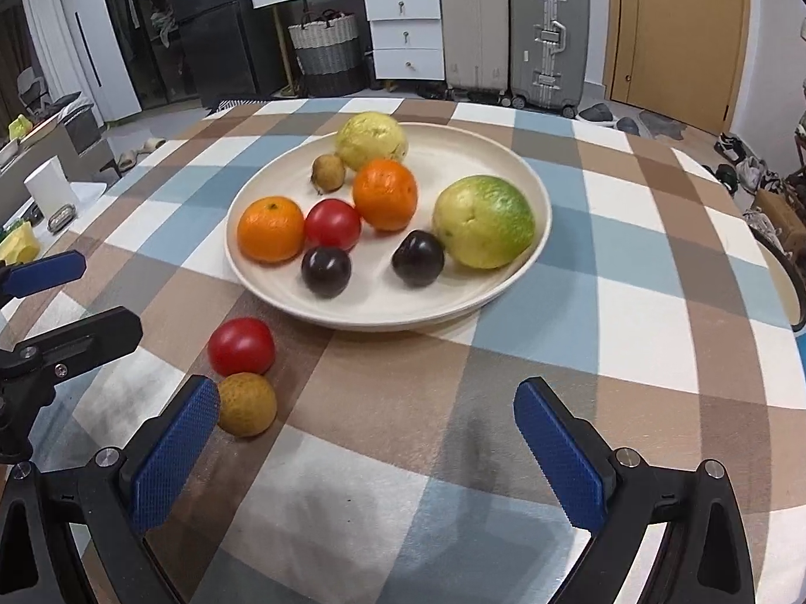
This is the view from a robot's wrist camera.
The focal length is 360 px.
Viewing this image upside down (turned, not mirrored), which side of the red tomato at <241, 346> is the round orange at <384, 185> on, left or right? left
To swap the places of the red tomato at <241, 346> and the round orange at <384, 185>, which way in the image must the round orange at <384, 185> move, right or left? left
